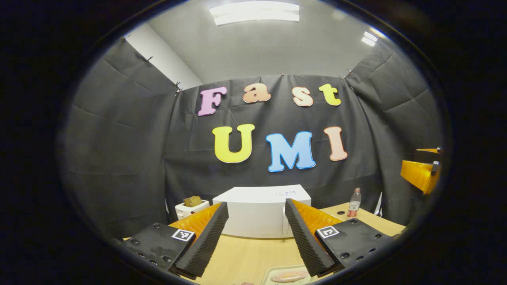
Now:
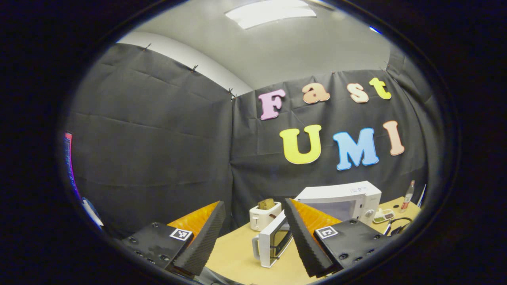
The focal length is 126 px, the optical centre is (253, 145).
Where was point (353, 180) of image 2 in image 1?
[285, 183]
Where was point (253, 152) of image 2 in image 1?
[185, 148]
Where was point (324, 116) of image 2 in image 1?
[261, 117]
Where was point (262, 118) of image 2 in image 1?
[199, 113]
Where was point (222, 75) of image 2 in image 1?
[177, 67]
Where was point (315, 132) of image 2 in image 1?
[248, 131]
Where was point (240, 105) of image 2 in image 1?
[181, 99]
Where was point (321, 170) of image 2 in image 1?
[252, 170]
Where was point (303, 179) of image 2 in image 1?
[233, 179]
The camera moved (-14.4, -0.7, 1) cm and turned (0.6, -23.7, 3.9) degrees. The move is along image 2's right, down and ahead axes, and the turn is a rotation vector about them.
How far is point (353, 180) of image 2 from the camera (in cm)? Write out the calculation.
Same point in image 1: (285, 183)
Lens distortion: too large to triangulate
Depth by eye ≈ 69.5 cm
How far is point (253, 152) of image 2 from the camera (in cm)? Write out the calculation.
Same point in image 1: (185, 148)
Lens distortion: too large to triangulate
Depth by eye ≈ 114.0 cm
